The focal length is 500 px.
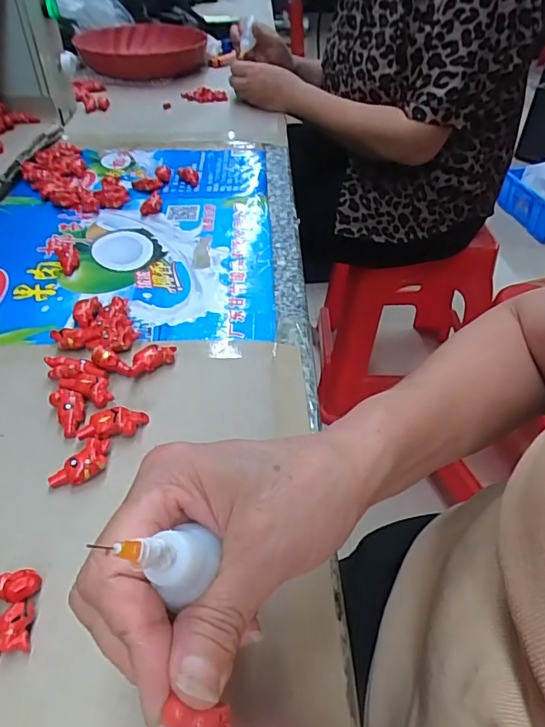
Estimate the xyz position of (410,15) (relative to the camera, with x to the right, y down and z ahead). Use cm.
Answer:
(19.2, -48.3, 69.8)

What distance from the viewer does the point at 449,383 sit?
26.9 centimetres

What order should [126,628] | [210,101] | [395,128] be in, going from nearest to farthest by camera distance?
[126,628]
[395,128]
[210,101]

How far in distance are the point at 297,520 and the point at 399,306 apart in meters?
1.40

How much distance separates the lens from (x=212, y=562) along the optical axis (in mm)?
166

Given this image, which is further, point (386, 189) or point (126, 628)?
point (386, 189)

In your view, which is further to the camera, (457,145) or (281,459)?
(457,145)

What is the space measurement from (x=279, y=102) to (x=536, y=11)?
1.252 feet

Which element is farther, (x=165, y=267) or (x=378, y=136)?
(x=378, y=136)

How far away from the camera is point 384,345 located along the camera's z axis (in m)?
1.56

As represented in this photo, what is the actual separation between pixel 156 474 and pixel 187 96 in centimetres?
82.9

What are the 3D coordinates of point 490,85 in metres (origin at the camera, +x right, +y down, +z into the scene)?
(0.310, -0.395, 0.714)

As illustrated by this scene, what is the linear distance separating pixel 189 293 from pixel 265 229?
13.1cm

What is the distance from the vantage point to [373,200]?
2.892ft

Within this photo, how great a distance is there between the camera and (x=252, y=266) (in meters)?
0.47

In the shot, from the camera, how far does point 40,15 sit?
2.123 ft

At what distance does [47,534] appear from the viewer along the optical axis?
0.869 feet

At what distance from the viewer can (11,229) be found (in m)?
0.51

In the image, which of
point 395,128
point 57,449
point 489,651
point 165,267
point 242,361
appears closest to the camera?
point 489,651

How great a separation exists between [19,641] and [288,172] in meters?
0.57

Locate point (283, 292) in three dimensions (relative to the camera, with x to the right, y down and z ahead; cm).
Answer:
(1.0, -6.4, 45.3)

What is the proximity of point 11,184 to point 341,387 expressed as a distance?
2.744 feet

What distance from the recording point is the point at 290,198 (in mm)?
588
